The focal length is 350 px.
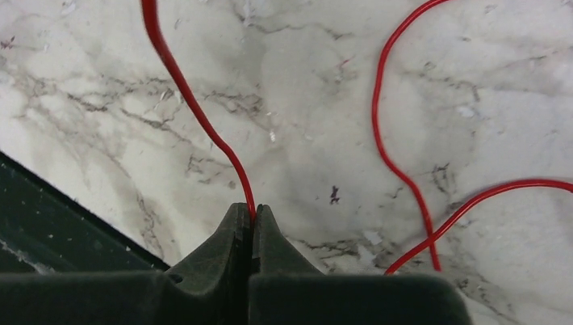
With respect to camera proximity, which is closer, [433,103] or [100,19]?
[433,103]

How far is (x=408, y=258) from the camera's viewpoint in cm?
16.3

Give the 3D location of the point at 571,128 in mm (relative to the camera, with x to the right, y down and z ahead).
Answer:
(104, -12, 133)

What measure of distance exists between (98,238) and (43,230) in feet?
0.17

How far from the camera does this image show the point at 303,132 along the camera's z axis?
0.539 feet

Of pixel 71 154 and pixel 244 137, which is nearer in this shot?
pixel 244 137

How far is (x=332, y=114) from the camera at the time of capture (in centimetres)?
15.8

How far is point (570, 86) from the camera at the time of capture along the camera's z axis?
0.427 feet

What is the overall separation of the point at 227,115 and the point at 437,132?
9.6 centimetres

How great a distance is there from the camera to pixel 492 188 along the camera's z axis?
0.478 feet

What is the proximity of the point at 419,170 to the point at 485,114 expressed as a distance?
1.29 inches

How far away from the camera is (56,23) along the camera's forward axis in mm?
194

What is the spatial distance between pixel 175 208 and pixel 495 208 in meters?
0.16

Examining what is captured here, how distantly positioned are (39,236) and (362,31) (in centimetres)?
25.5

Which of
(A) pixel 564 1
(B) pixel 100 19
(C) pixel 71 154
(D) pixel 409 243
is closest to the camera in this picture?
(A) pixel 564 1

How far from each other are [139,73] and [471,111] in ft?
0.53

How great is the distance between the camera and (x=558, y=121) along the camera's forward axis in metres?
0.13

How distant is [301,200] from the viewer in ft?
0.57

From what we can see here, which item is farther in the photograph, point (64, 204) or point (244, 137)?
point (64, 204)

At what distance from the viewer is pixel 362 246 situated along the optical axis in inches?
6.64

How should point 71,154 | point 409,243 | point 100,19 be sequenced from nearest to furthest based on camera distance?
point 409,243 → point 100,19 → point 71,154

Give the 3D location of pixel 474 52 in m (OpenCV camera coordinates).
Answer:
(0.071, -0.042, 0.136)

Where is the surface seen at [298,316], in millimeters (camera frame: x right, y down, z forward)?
(1, 14, 32)
